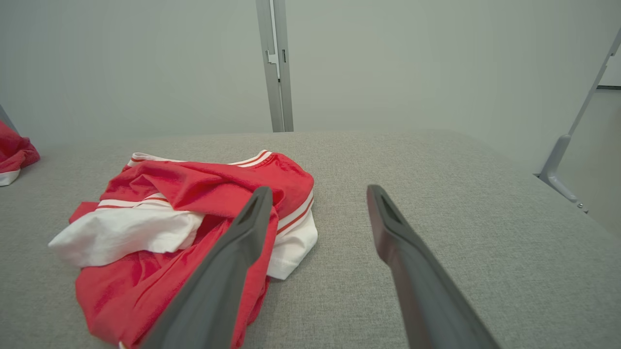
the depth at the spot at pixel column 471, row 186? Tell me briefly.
Looking through the camera, the spot at pixel column 471, row 186 is about 0.320 m away.
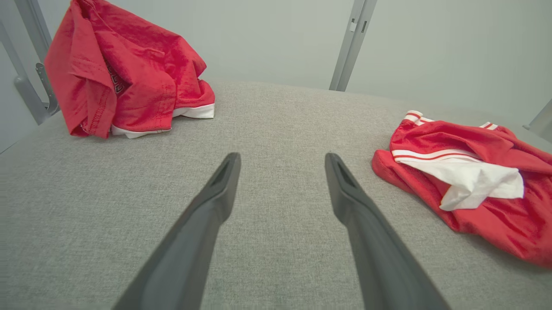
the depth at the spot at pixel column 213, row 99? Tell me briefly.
Looking through the camera, the spot at pixel column 213, row 99 is about 0.303 m away.
